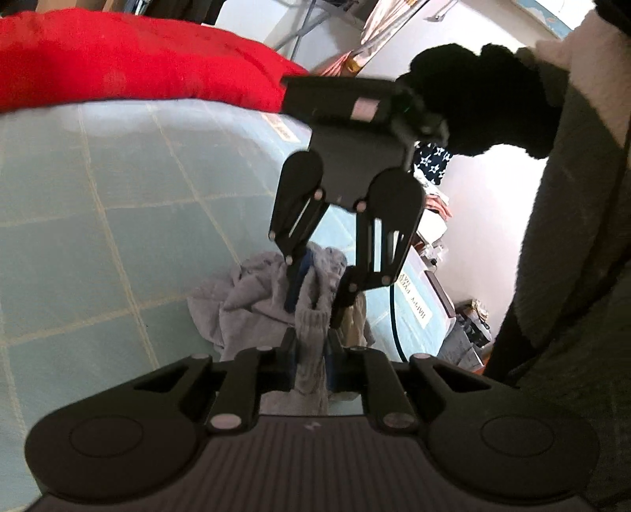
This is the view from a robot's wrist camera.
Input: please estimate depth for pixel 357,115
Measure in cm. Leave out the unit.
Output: 13.3
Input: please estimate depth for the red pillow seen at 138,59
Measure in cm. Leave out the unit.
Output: 42.5
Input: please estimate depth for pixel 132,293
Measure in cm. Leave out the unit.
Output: 28.0
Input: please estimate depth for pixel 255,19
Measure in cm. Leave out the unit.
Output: 200.6
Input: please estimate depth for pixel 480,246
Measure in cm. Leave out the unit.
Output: 156.5
